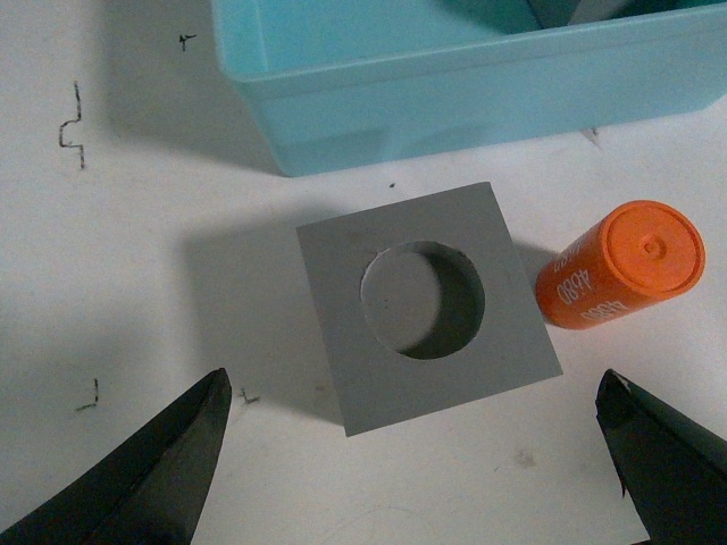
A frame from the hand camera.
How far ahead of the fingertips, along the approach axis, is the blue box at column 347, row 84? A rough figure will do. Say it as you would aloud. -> Six inches
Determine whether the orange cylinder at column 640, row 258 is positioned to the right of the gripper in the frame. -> Yes
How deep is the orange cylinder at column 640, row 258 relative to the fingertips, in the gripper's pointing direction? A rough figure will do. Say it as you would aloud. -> Four inches
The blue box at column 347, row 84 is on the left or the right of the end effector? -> Left
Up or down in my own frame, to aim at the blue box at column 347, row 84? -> Up
